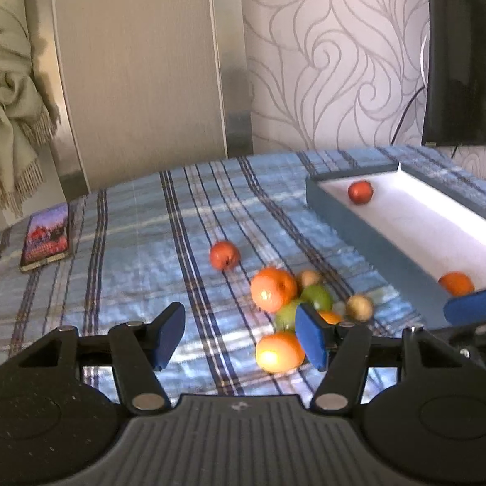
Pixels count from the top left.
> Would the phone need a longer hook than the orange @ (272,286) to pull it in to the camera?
yes
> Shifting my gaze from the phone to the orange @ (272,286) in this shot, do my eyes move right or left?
right
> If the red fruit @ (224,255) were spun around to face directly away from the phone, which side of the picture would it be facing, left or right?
right
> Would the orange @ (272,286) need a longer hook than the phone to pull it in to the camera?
no
